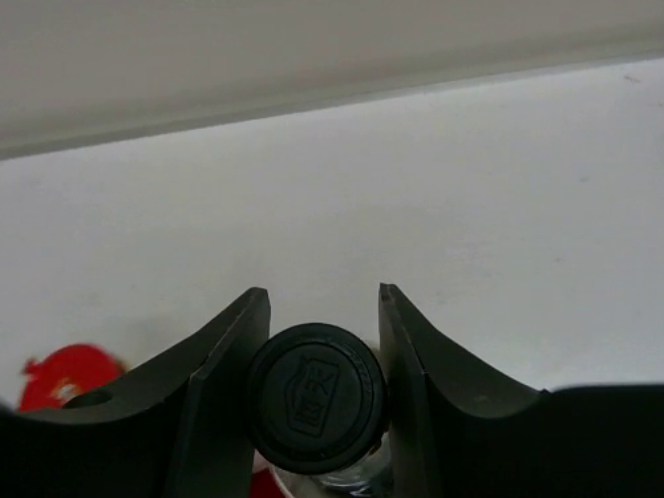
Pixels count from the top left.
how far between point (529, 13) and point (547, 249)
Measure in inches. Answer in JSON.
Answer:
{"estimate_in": 9.6}
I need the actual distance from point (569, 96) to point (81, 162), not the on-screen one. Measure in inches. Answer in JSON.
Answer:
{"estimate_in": 22.0}
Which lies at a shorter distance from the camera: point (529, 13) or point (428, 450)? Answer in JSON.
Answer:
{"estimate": "point (428, 450)"}
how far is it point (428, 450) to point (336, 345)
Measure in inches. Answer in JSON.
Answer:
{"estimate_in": 2.0}
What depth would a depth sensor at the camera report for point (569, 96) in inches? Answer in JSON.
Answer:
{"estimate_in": 20.9}
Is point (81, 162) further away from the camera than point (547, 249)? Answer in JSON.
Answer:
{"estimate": true}
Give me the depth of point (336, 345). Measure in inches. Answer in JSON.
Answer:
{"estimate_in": 4.6}
